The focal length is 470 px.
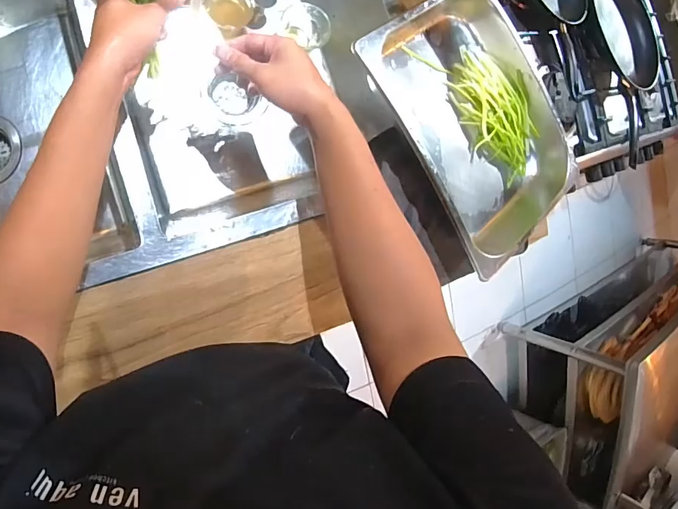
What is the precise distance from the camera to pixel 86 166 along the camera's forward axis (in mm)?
324

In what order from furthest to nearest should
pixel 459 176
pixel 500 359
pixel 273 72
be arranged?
pixel 500 359 → pixel 459 176 → pixel 273 72

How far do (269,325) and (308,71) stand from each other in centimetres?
27.7

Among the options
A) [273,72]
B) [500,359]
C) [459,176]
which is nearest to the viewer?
[273,72]

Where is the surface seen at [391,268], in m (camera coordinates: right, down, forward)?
(0.047, 0.012, 0.408)

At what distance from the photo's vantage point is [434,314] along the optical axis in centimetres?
40.7

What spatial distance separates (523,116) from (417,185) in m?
0.205

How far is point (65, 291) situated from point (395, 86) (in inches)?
17.42

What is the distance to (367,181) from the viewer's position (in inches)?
16.64

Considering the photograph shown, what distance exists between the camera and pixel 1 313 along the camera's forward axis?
0.279 m

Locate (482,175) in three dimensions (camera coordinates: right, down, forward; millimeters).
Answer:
(205, -106, 619)

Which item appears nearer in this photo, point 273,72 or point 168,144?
point 273,72

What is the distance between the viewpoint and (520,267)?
181.2 centimetres

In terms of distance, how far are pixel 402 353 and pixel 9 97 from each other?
635mm

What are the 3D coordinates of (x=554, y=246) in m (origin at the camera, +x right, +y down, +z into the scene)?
(0.961, -0.031, 1.877)

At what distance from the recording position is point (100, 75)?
0.320 meters

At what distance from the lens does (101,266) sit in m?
0.438

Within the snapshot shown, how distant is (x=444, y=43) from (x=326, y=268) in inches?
13.79

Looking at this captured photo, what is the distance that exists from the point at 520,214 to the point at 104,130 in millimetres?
562

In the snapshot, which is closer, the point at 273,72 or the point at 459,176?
the point at 273,72

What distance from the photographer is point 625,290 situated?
211.3 cm

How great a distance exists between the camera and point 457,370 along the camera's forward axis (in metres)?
0.370
